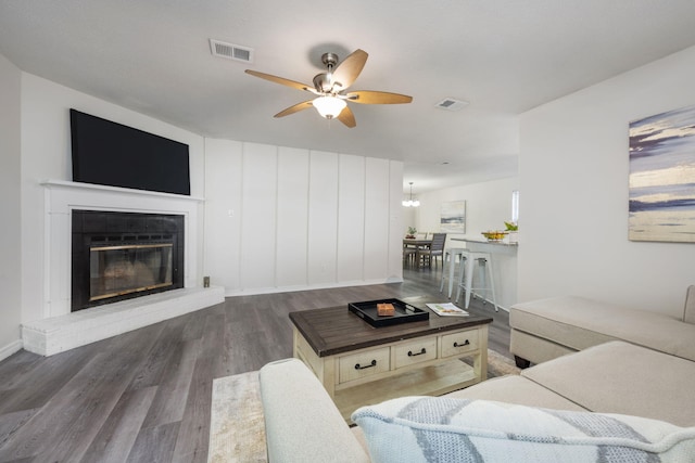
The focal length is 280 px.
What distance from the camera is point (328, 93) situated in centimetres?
213

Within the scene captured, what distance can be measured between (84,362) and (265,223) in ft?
8.94

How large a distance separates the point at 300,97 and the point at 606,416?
3.07 m

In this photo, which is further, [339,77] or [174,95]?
[174,95]

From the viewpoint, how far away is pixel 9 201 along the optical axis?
2.29m

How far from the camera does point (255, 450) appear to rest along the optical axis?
136cm

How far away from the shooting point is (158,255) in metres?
3.55

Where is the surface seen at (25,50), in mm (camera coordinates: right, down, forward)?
(-2487, -1401, 2139)

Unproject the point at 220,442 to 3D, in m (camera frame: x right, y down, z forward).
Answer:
(-0.64, 1.08, 1.41)

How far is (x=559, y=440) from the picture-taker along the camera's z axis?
1.25ft

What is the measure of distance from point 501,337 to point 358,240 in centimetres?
295

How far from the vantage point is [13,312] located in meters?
2.33

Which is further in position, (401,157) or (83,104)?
(401,157)

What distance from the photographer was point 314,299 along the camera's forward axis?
4.14 meters

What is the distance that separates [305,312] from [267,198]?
9.75 feet

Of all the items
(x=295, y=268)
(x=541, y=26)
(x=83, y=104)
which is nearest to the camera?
(x=541, y=26)

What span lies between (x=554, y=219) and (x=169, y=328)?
4.16 m

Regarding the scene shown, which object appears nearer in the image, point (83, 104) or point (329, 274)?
point (83, 104)

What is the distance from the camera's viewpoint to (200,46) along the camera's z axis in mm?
2072

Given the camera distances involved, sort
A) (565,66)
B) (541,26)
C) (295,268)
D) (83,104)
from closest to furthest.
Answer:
(541,26) < (565,66) < (83,104) < (295,268)

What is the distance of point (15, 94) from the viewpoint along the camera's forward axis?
2.37 m

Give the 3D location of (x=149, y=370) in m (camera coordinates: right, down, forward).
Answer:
(-1.49, 1.05, 2.08)

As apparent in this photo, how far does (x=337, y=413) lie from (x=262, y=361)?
1.73 meters
